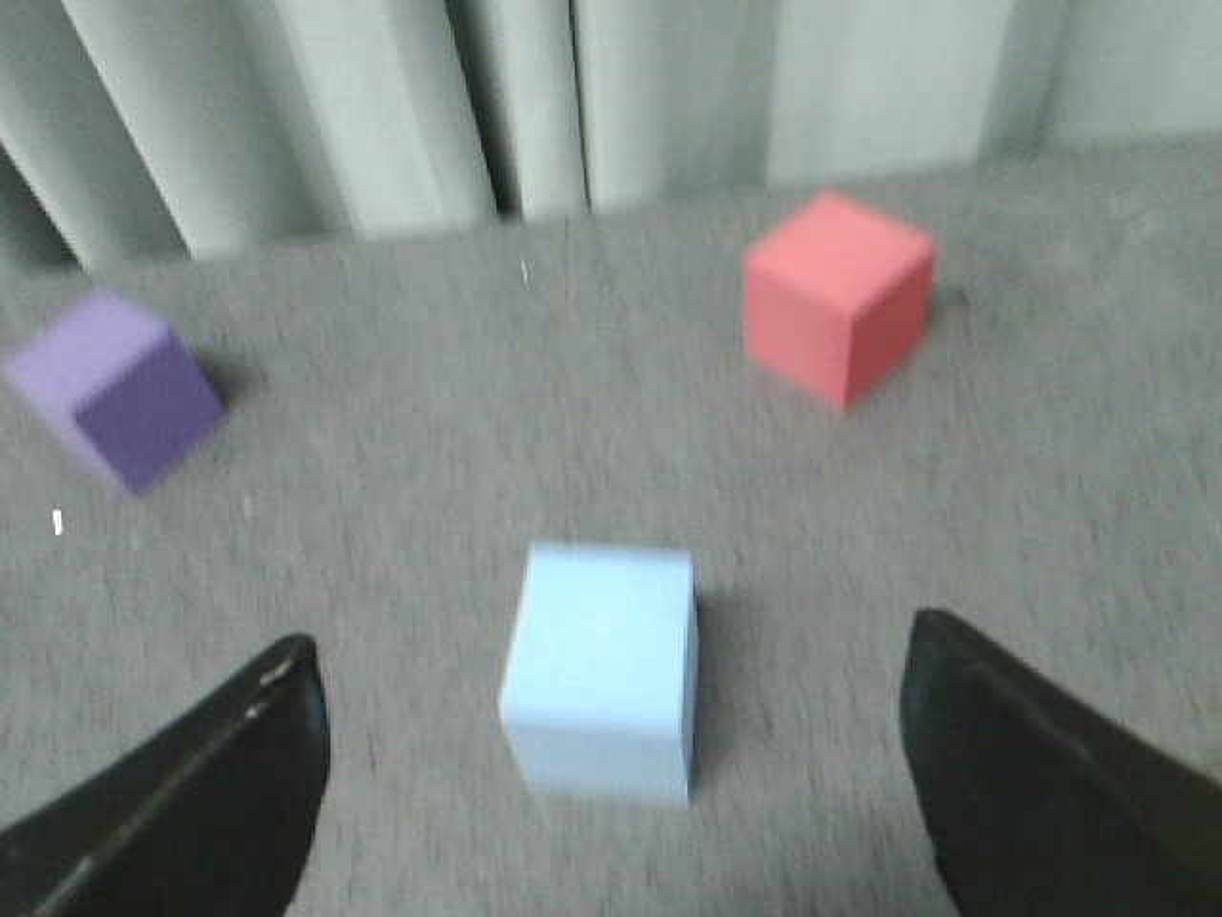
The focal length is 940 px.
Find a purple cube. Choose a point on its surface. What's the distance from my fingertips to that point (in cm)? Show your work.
Where the fingertips would meet: at (629, 694), depth ≈ 11.7 cm
Purple cube: at (111, 381), depth ≈ 43.0 cm
Forward = object depth - fingertip depth = 43.0 - 11.7 = 31.3 cm
Right of the fingertips ≈ -22.7 cm
Down from the fingertips ≈ -5.7 cm
Distance = sqrt(forward^2 + right^2 + down^2) = sqrt(31.3^2 + (-22.7)^2 + (-5.7)^2) = 39.1 cm
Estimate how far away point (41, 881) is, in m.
0.067
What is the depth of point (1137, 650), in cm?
35.3
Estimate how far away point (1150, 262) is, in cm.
48.7
